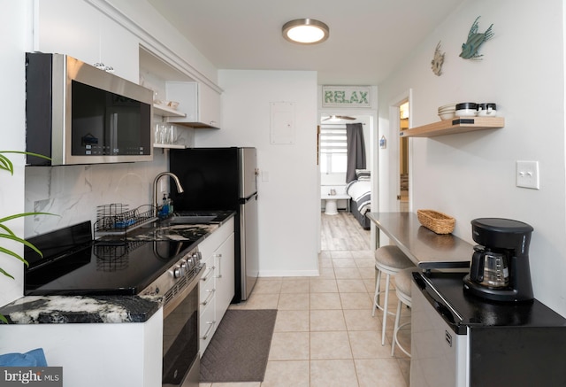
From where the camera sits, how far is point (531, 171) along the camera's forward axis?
4.69ft

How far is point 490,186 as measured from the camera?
1.76 metres

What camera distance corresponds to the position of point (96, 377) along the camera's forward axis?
102 cm

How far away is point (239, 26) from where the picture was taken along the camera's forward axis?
248 cm

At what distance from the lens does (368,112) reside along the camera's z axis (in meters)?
4.39

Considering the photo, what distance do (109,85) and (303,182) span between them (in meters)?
2.54

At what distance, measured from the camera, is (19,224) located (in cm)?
113

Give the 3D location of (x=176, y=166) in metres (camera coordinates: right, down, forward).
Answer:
(-1.01, -0.25, 3.01)

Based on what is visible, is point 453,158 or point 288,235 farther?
point 288,235

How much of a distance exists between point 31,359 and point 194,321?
0.90m

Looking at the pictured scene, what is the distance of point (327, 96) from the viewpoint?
4.28m

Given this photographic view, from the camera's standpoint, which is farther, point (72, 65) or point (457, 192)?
point (457, 192)

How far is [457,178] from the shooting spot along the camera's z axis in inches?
84.3

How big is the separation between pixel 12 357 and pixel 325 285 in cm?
292

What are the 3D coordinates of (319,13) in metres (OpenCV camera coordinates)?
(0.26, -1.27, 2.25)

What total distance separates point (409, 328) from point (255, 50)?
9.16 ft

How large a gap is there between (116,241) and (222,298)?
1.03 m

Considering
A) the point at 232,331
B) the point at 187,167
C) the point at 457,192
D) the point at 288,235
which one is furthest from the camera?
the point at 288,235

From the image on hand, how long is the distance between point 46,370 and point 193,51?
263 cm

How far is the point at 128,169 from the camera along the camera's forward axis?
2299 mm

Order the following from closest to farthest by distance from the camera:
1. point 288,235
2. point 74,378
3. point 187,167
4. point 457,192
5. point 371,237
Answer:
point 74,378 → point 457,192 → point 187,167 → point 288,235 → point 371,237

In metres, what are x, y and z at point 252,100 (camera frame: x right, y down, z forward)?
(-0.35, -1.06, 3.65)

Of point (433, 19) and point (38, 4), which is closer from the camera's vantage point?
point (38, 4)
